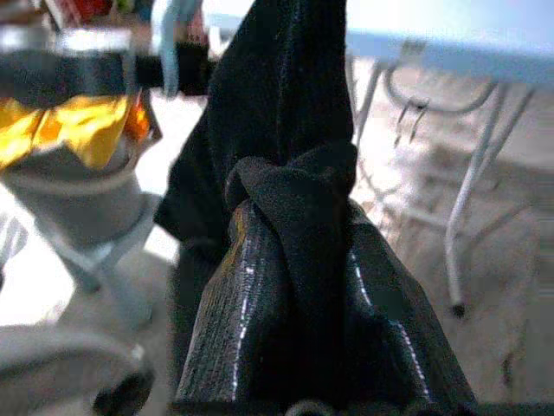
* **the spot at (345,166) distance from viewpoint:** 85 mm
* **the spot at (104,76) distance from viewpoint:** 294 mm
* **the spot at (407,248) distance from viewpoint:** 1053 mm
